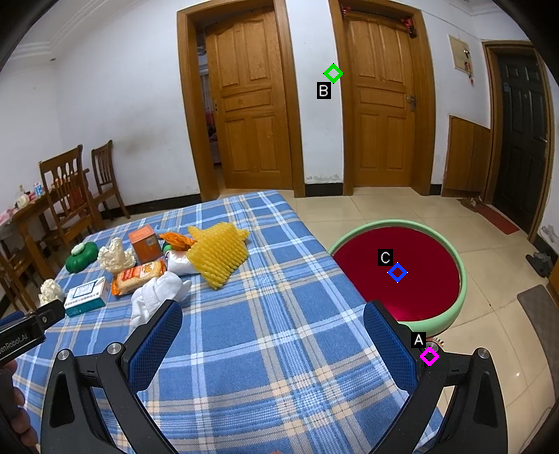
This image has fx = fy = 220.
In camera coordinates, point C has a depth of 407 mm.
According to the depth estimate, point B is 1334 mm from the camera.
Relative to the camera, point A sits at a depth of 56 mm.
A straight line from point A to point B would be 1932 mm long.
